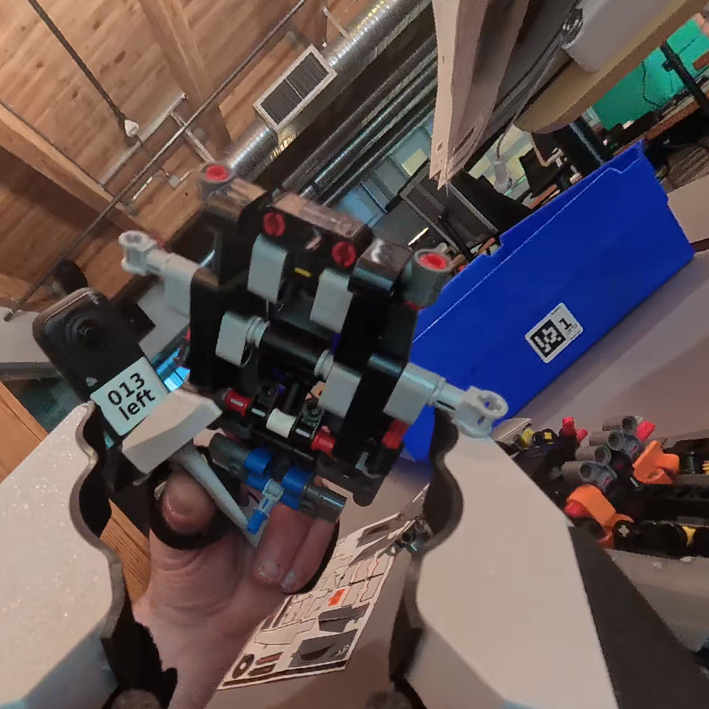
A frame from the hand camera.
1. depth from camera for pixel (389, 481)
488 millimeters, roughly.
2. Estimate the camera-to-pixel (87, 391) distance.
Its depth is about 248 millimeters.
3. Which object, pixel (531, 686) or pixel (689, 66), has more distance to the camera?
Pixel (689, 66) lies farther out.
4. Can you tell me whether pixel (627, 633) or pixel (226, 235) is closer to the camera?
Pixel (627, 633) sits closer.
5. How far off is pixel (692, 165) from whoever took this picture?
2357 millimeters from the camera.
